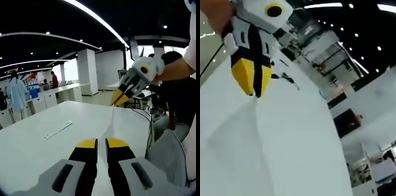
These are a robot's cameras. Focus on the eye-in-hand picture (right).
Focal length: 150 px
Prompt: What's the distance to point (x=265, y=53) from the camera position in m?
Response: Roughly 0.22 metres.

Prompt: distance camera point (x=355, y=166)
Give it in m.
Response: Roughly 2.89 metres.

Prompt: At what distance from the camera does point (x=391, y=133) appear in m?
Response: Roughly 2.94 metres.

Prompt: Pick the farther one: point (x=350, y=191) or point (x=203, y=30).
Response: Point (x=203, y=30).

